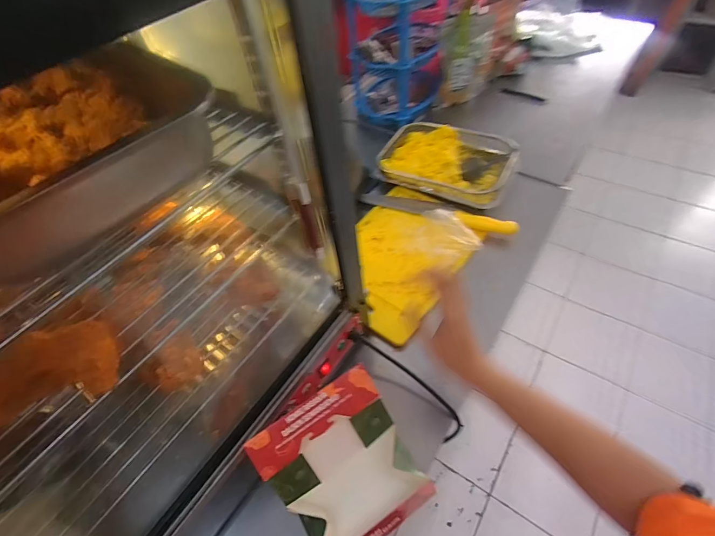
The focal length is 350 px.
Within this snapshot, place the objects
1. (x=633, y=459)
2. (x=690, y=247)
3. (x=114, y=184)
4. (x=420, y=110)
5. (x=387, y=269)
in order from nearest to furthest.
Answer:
1. (x=114, y=184)
2. (x=633, y=459)
3. (x=387, y=269)
4. (x=420, y=110)
5. (x=690, y=247)

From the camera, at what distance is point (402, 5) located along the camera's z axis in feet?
2.664

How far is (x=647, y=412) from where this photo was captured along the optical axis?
1.348 metres

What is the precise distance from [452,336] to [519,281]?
0.442 metres

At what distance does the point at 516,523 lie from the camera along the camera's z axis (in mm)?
1102

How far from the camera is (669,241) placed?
159.3 centimetres

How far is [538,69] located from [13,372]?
1.450 metres

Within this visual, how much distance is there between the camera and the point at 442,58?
96.6cm

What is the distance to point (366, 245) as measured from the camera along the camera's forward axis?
0.753 meters

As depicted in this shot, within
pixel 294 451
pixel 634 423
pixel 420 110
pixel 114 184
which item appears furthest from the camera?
pixel 634 423

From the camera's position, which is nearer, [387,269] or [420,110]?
[387,269]

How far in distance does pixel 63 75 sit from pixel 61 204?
0.771ft

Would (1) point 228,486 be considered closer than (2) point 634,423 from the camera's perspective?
Yes

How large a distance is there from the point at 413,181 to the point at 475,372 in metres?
0.492

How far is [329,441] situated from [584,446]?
0.307 m

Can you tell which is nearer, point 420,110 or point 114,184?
point 114,184

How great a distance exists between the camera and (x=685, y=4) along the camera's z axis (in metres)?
1.873

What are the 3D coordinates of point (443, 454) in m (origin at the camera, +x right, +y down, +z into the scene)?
(0.304, 0.660, 1.239)

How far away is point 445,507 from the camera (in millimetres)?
1164

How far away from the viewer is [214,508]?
1.683 feet

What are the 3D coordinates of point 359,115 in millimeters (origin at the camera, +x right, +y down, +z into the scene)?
(5, -445, 1026)

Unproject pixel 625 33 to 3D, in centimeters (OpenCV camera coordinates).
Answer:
(90.6, -79.0, 118.4)

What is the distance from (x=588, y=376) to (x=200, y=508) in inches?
56.77
